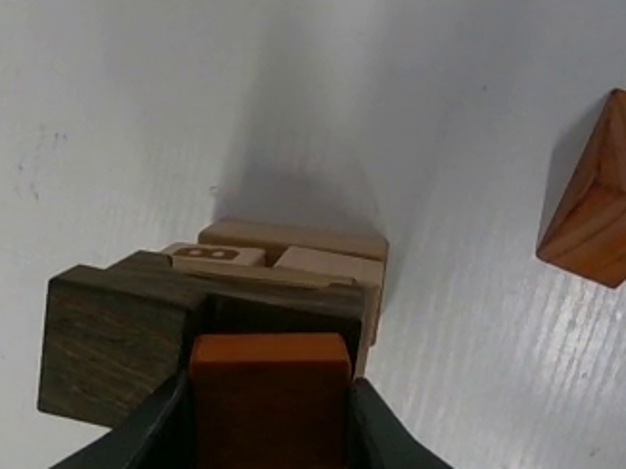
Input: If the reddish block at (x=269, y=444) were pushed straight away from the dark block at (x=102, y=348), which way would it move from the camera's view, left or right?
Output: Right
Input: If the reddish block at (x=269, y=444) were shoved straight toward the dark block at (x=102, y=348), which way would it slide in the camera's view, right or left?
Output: Left
